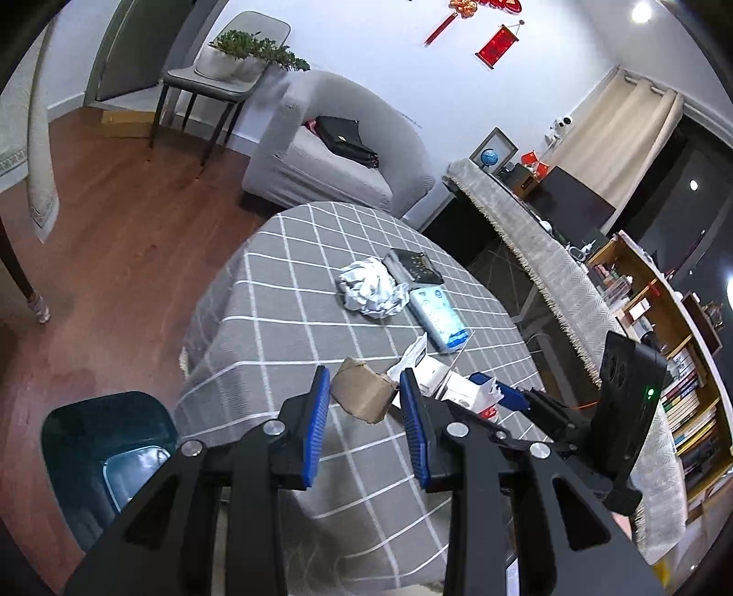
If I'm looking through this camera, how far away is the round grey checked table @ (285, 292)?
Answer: 21.2cm
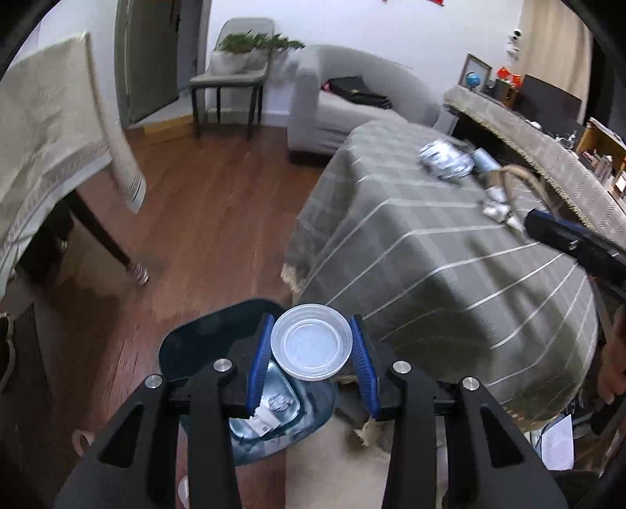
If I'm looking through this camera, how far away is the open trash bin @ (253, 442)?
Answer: 41.0cm
